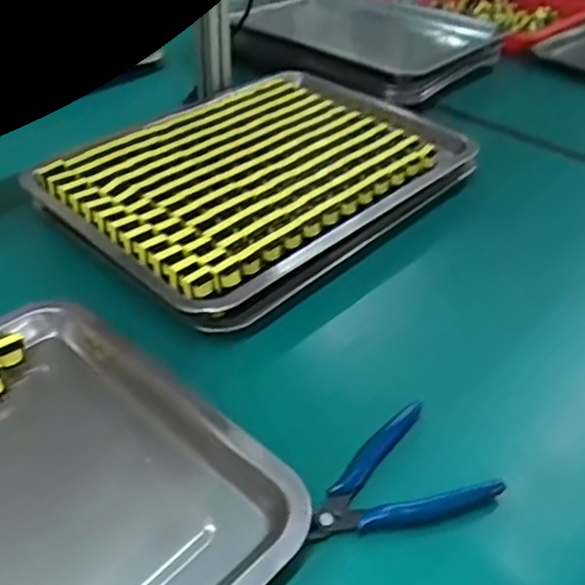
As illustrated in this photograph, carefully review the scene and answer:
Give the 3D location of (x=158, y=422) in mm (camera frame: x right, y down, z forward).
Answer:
(-92, 89, 422)

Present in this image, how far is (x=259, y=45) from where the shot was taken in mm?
898

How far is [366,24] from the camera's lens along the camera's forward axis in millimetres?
1105

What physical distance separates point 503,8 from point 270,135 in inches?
26.43

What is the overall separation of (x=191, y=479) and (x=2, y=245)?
367 millimetres

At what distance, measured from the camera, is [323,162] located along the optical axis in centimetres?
60.6

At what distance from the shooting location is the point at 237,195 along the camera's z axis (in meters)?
0.57

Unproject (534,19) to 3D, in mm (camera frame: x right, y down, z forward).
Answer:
(411, -465, 1051)

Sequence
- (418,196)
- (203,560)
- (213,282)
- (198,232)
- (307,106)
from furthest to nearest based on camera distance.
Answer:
(307,106)
(418,196)
(198,232)
(213,282)
(203,560)

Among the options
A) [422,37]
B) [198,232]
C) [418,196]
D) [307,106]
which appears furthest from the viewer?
[422,37]

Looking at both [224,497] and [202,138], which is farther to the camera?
[202,138]

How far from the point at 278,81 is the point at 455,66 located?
0.24 metres

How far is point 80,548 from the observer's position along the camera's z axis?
15.19 inches

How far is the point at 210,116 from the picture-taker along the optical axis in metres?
0.68

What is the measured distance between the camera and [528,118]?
105.8 centimetres

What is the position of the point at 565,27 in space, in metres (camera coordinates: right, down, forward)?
(0.552, -0.535, 1.249)

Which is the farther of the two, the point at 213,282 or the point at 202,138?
the point at 202,138

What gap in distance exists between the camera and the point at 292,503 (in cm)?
35.2

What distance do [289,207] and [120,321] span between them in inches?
8.95

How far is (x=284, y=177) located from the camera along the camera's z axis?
588mm

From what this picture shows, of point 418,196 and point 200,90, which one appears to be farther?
point 200,90

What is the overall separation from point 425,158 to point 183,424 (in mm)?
371

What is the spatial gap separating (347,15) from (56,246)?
2.545ft
